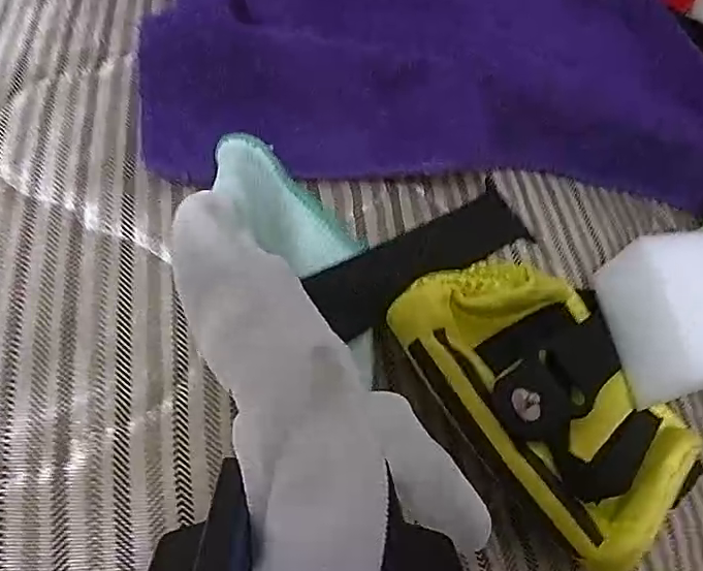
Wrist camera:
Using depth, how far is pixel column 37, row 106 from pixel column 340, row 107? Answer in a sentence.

A string stretched from pixel column 37, row 106 to pixel column 340, row 107 would measure 10.9 centimetres.

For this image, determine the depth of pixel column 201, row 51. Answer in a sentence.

In this image, the depth of pixel column 201, row 51 is roughly 19.4 centimetres.

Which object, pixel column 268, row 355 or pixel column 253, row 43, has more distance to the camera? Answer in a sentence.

Of pixel column 268, row 355 and pixel column 253, row 43, the more remote from the camera is pixel column 253, row 43.

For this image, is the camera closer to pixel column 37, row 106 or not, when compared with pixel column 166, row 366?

No.

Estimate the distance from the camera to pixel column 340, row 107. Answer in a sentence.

From where the picture was taken, pixel column 340, row 107 is about 21.5 centimetres away.

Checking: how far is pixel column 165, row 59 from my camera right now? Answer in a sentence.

By my estimate, pixel column 165, row 59 is 19.2 centimetres from the camera.

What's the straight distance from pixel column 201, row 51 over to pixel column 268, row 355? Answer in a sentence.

Pixel column 201, row 51 and pixel column 268, row 355 are 12.3 centimetres apart.

